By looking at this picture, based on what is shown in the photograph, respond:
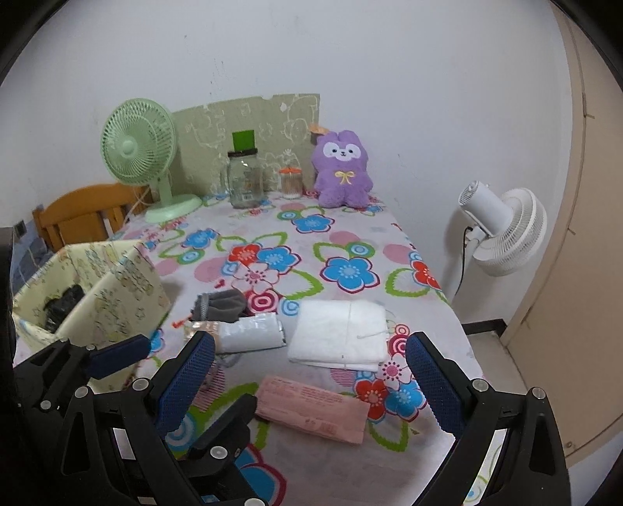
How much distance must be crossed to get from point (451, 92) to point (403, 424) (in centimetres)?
79.6

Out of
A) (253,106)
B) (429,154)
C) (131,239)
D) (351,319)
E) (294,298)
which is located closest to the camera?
(351,319)

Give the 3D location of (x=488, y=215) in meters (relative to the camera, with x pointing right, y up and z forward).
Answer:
(0.482, 0.138, 0.502)

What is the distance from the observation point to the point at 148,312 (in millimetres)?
220

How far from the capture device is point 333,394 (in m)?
0.175

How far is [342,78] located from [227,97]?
12.50 inches

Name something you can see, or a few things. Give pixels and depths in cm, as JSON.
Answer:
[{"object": "white floor fan", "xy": [502, 229], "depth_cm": 49.6}, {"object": "tabletop", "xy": [351, 234], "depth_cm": 42.9}, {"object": "folded white cloth", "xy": [339, 335], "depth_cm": 21.1}, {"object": "flat pink rectangular packet", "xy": [313, 408], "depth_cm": 16.4}]

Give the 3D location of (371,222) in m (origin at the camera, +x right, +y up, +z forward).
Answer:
(0.128, 0.091, 0.477)

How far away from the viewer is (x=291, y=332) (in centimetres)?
24.2

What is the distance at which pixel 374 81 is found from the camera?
0.488m

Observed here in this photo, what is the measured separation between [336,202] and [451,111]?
1.576 feet

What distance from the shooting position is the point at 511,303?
93.5 cm

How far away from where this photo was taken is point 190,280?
31.9cm

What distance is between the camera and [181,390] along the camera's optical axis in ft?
0.239

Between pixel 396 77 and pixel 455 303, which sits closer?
pixel 396 77

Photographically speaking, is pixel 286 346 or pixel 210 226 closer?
pixel 286 346

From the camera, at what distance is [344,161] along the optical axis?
1.695 ft

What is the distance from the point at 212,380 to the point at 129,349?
9.1 centimetres
